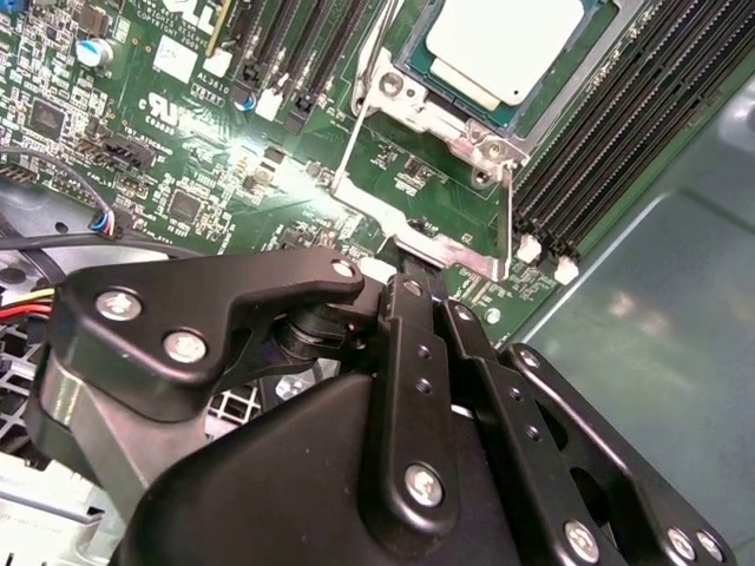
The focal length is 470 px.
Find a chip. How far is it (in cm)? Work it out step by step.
Position in the image: (48, 118)
Edge pixels: (41, 134), (51, 105)
Apparent span = √((51 - 41)² + (134 - 105)²) = 31 px
Physical span ≈ 1.2 cm
Distance = focal length · physical span / apparent span = 470 · 1.2 / 31 = 18.2 cm
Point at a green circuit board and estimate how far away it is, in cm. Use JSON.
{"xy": [156, 97], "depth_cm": 17.5}
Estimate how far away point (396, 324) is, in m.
0.103
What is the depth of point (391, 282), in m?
0.128
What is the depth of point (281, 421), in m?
0.072
